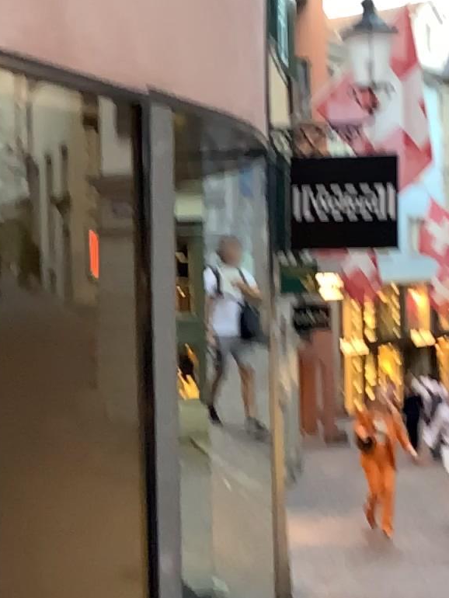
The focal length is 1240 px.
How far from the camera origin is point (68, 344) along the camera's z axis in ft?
12.5

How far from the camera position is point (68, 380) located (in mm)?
3826

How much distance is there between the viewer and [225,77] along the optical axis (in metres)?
4.32

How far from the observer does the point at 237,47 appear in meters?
4.44

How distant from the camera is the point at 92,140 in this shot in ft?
12.4
